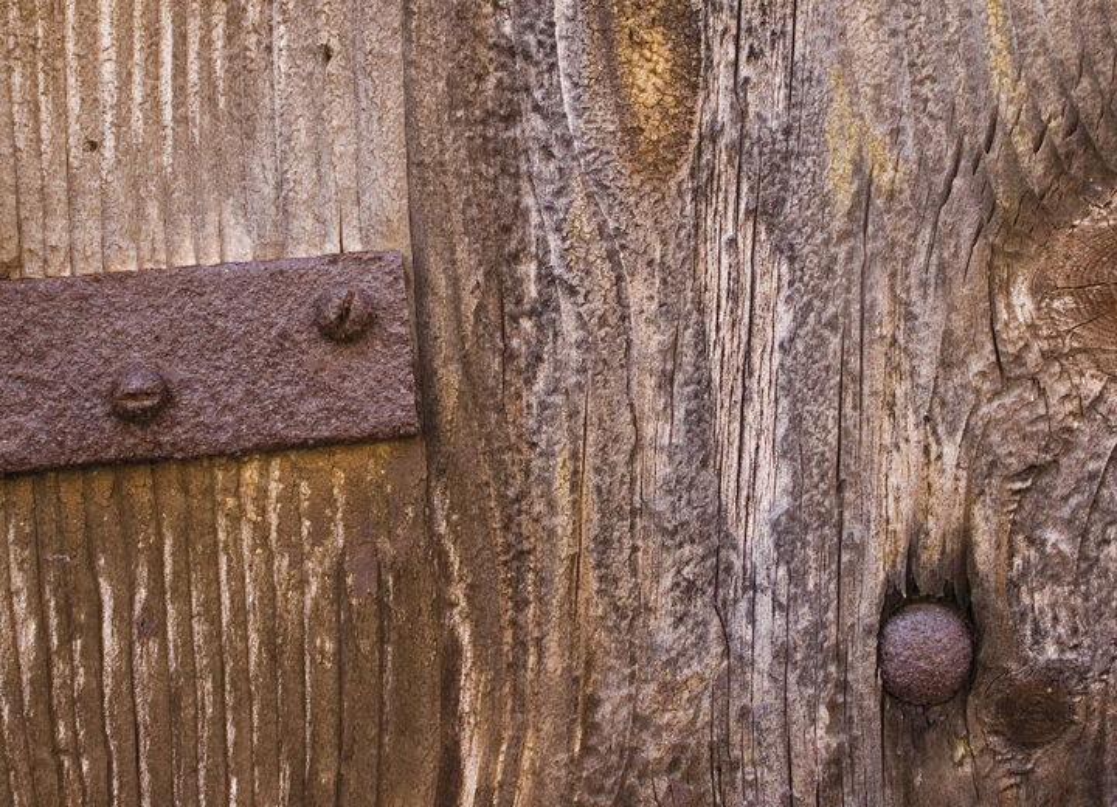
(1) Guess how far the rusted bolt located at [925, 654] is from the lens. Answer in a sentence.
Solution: The distance from the camera to the rusted bolt located at [925, 654] is 0.338 meters.
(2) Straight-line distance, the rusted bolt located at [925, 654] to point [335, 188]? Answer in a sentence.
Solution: The Euclidean distance from the rusted bolt located at [925, 654] to point [335, 188] measures 0.168 meters.
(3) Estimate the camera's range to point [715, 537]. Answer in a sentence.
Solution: Point [715, 537] lies at roughly 0.340 meters from the camera.
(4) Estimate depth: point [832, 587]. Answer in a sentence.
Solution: Point [832, 587] appears at a camera distance of 0.342 meters.
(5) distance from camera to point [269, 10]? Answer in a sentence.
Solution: From the viewpoint of this photo, point [269, 10] is 0.321 meters away.
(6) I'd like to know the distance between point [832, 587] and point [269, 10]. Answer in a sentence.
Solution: Going straight from point [832, 587] to point [269, 10] covers 0.179 meters.
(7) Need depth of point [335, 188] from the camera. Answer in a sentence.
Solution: From the lens, point [335, 188] is about 0.325 meters away.
